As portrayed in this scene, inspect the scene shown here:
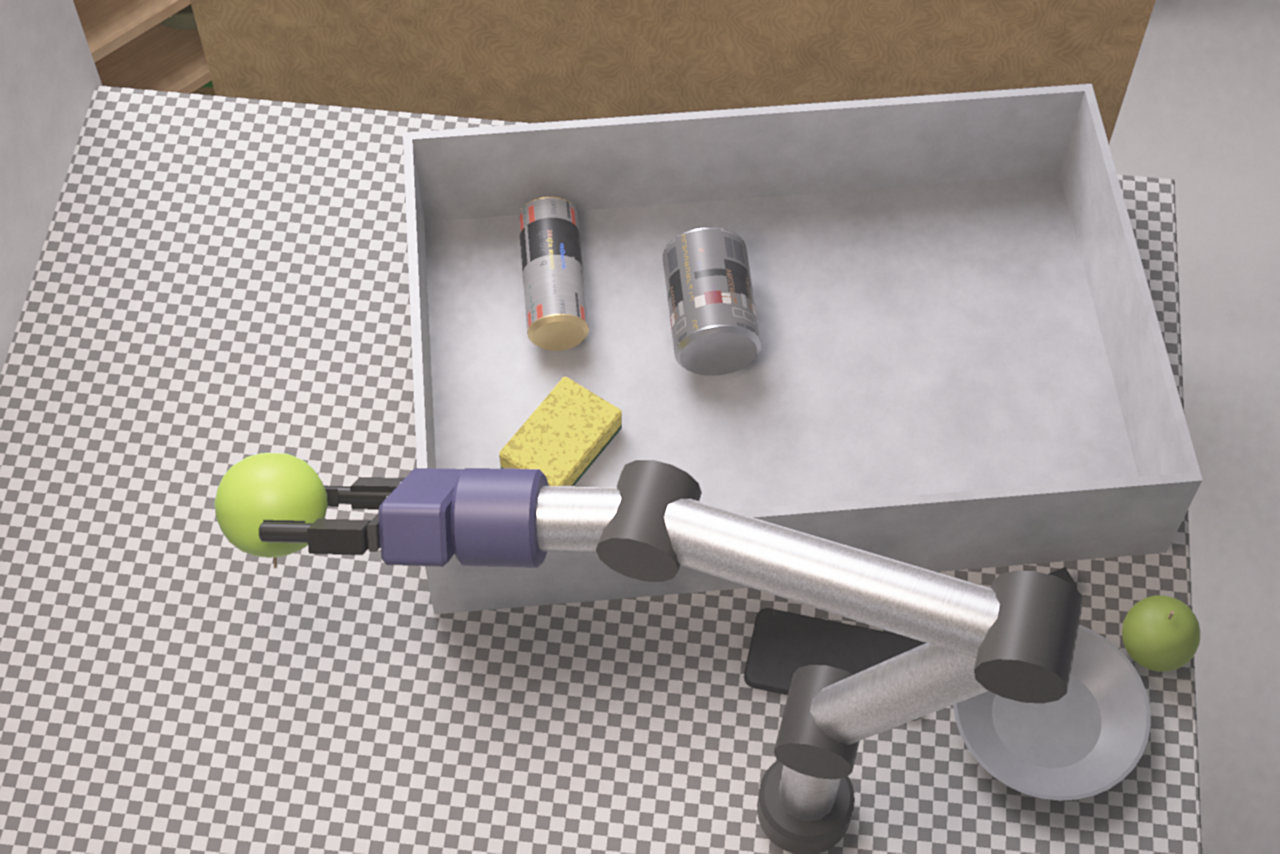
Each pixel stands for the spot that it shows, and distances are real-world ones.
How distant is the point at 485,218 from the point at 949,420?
0.457 metres

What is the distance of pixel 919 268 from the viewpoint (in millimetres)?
1759

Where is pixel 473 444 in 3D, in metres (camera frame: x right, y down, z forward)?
(-0.141, 0.015, 1.663)

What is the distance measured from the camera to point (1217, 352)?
8.449 feet

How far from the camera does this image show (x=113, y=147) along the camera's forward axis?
1.831 m

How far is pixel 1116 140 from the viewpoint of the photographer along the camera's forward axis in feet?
9.052

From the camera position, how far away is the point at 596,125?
1.692 meters

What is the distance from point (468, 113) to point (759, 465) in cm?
83.8

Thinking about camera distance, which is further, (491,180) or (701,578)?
(491,180)

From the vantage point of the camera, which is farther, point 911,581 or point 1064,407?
point 1064,407

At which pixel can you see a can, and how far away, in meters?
(711, 301), 1.650 meters

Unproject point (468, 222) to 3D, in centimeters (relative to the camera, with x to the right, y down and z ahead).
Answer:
(-15.5, -18.5, 178.4)

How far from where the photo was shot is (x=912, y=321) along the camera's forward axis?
68.10 inches

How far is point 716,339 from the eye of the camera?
5.402 ft

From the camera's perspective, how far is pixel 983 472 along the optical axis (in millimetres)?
1651

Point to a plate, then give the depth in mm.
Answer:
[1066, 730], 1530 mm

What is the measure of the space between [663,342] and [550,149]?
19.5 cm

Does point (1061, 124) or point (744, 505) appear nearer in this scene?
point (744, 505)

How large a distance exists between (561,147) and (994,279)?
15.83 inches
